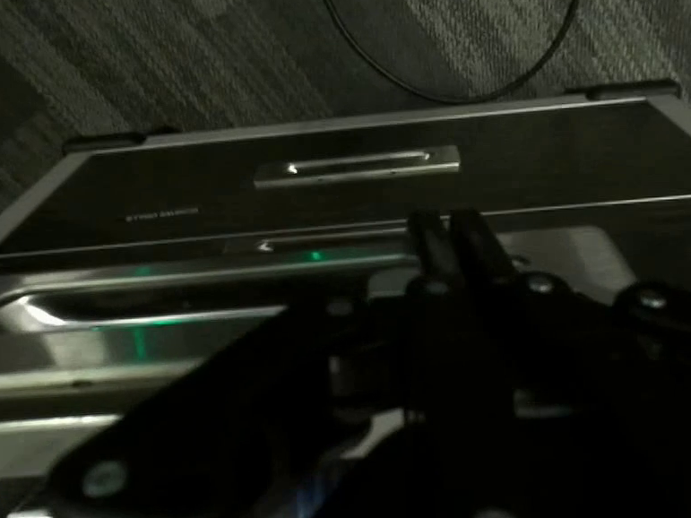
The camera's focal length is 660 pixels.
Question: How far is the spot at pixel column 324, row 74 from me, looking through this camera? Report lengths in mm. Answer in a sentence.
Answer: As far as I can tell, the spot at pixel column 324, row 74 is 1028mm from the camera.

Question: What distance is the spot at pixel column 297, row 116 from the camera at? Report lengths in mm. Answer in a sentence.
Answer: Measured from the camera, the spot at pixel column 297, row 116 is 1059mm away.

Question: What distance is the spot at pixel column 534, row 30 from the camera at? Report lengths in mm. Answer in a sentence.
Answer: The distance between the lens and the spot at pixel column 534, row 30 is 980mm.

Question: Find the distance between the spot at pixel column 358, row 52 and the camera. Report lengths in mm. Answer in a sentence.
Answer: The estimated depth of the spot at pixel column 358, row 52 from the camera is 1006mm.

